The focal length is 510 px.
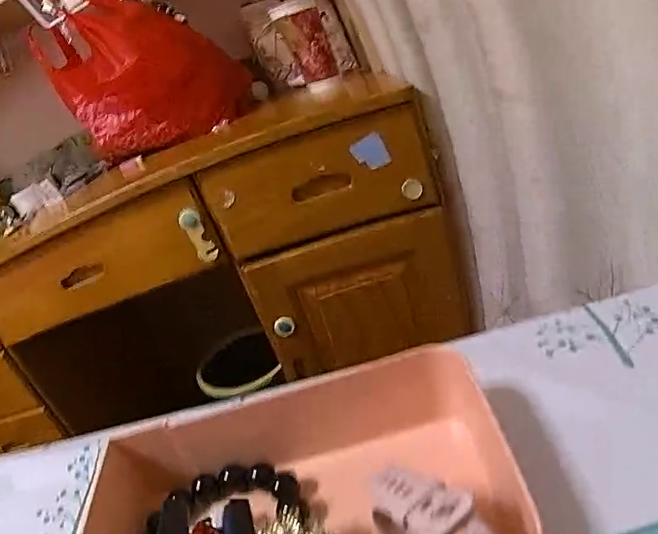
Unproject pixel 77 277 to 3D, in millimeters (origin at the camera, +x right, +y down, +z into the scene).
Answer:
(-414, 6, 763)

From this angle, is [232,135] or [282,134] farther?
[232,135]

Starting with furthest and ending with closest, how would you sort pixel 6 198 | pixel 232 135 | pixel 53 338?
pixel 6 198 > pixel 53 338 > pixel 232 135

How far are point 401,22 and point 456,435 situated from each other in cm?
59.5

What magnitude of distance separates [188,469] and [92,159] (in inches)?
45.52

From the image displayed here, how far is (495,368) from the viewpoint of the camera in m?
0.259

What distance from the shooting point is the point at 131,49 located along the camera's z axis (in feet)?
2.413

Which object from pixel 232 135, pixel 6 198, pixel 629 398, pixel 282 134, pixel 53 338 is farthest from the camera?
pixel 6 198

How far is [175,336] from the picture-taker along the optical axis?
1.302 metres

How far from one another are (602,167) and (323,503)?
1.127 ft

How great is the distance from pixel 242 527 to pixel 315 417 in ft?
0.442

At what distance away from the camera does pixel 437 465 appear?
0.213 metres

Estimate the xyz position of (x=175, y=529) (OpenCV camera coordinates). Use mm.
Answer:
(-30, 53, 89)

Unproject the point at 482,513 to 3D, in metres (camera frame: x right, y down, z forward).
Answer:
(0.069, 0.095, 0.183)

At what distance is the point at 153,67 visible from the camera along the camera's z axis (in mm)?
764

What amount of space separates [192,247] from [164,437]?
0.557m

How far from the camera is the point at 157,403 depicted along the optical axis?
1.290 meters

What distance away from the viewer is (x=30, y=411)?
87.4cm

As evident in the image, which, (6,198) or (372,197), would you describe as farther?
(6,198)

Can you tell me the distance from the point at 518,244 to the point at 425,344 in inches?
13.13

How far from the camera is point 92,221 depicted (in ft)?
2.367

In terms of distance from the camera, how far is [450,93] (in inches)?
22.10

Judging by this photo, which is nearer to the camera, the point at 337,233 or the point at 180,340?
the point at 337,233
